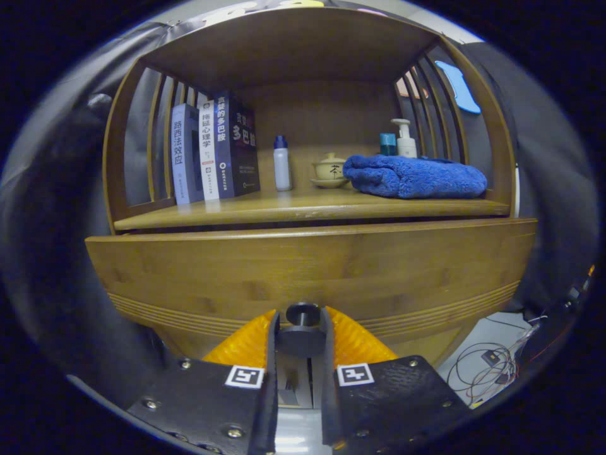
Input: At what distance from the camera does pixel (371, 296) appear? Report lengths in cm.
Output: It's roughly 14.4 cm from the lens.
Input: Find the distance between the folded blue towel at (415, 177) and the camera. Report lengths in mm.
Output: 188 mm.
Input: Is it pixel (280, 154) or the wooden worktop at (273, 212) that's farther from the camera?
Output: It's pixel (280, 154).
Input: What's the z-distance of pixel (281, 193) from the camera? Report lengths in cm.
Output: Maybe 36.7 cm.
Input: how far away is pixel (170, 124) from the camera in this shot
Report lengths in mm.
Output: 308 mm, roughly.
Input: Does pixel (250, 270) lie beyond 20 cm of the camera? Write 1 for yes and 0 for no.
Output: 0
